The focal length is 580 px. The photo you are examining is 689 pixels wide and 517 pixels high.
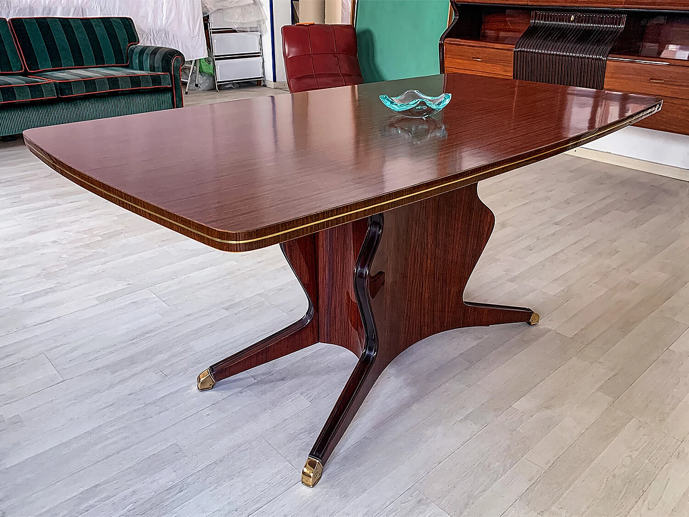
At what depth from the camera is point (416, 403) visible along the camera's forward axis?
1.50m

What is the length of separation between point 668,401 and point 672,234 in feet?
4.19

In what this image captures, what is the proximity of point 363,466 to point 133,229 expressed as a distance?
1.70 meters

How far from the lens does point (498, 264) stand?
88.8 inches

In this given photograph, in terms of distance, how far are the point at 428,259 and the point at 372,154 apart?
464 mm

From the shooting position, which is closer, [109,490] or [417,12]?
[109,490]

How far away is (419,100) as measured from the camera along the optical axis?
61.0 inches

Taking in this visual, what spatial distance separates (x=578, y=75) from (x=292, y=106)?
88.8 inches

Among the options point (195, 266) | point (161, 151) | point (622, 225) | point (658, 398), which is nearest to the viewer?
point (161, 151)

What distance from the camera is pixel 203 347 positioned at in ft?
5.64

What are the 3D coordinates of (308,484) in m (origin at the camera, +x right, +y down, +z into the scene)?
(-0.08, 0.48, 1.23)

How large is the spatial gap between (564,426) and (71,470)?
114cm

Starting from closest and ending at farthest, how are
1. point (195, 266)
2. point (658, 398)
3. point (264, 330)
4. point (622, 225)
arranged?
point (658, 398), point (264, 330), point (195, 266), point (622, 225)

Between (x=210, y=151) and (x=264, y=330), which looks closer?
(x=210, y=151)

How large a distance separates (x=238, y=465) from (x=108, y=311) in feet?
2.81

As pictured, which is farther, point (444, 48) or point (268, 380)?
point (444, 48)

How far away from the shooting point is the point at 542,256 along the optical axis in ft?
7.65

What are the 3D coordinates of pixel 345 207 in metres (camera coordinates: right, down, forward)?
(0.00, -0.08, 0.87)

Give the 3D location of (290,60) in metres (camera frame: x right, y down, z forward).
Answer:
(-0.39, -1.43, 4.20)

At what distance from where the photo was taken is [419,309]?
1590 millimetres

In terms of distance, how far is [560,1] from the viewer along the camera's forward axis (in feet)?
10.8

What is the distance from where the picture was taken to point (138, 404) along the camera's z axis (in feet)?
4.85

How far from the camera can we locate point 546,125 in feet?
4.52
